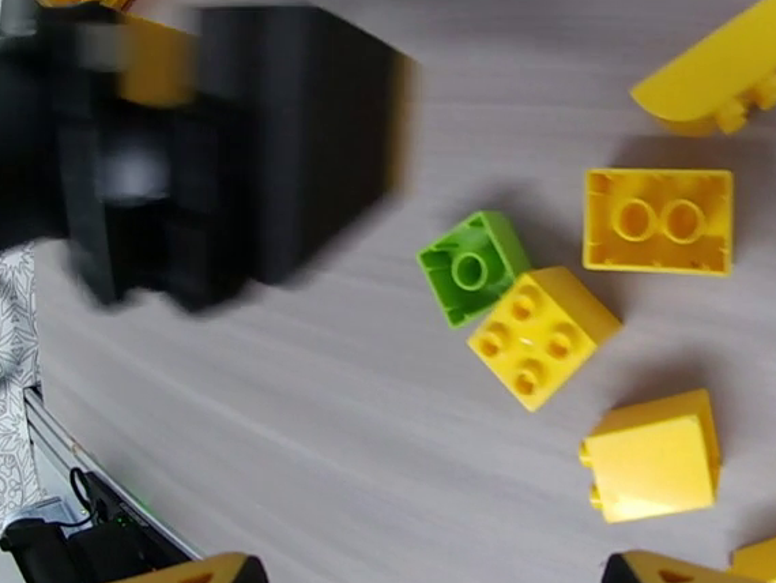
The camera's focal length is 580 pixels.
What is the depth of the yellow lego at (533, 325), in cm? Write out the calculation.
Real span ≈ 3.1 cm
Endpoints: (504, 296), (576, 368)
Apparent span = √((576 - 504)² + (368 - 296)²) = 102 px
Depth = focal length × real span / apparent span = 580 × 3.1 / 102 = 17.6 cm
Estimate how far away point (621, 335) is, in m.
0.200
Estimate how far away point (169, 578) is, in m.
0.075
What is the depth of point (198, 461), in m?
0.345
